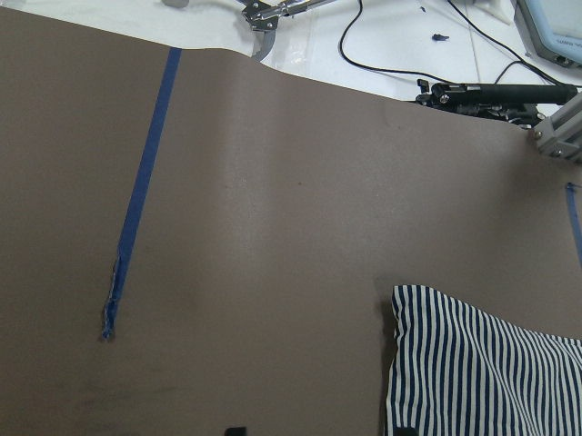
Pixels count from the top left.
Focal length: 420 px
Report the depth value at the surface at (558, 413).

Close to 32.3 centimetres.

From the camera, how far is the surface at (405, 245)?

Somewhere near 35.2 centimetres.

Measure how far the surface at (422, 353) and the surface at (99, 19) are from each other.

Looks like 49.7 centimetres.

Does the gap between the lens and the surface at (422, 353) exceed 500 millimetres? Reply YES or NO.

NO

